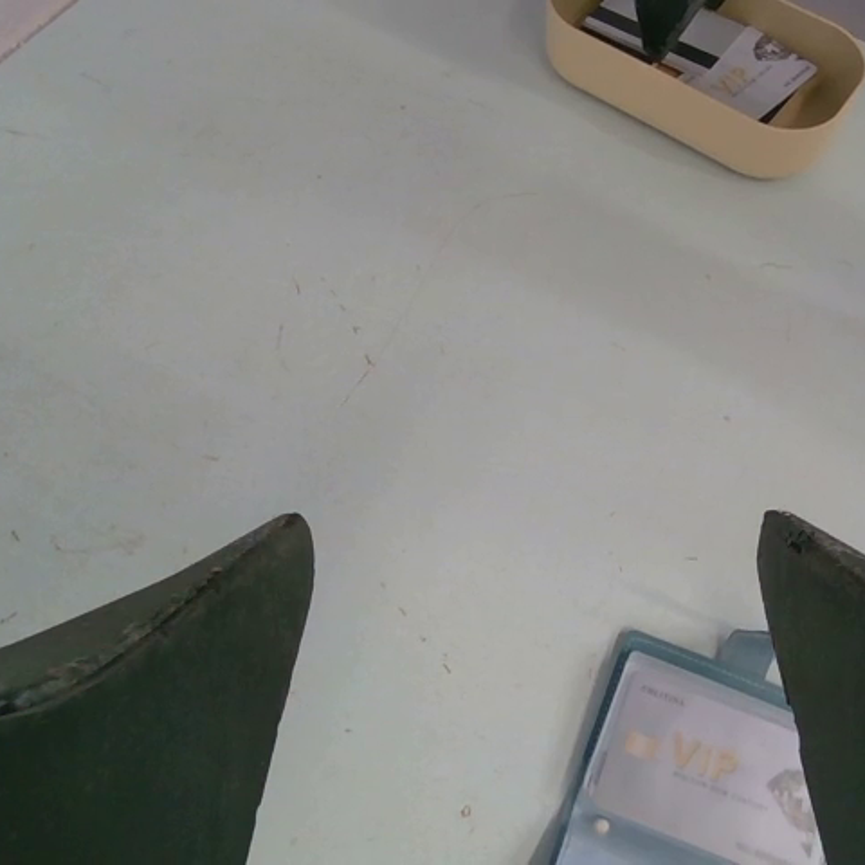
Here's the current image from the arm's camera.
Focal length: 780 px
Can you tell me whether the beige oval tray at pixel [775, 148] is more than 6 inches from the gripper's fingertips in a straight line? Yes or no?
Yes
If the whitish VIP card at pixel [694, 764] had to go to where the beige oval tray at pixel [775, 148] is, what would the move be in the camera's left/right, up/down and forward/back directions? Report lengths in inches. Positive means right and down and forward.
[2.7, -11.4, 4.7]
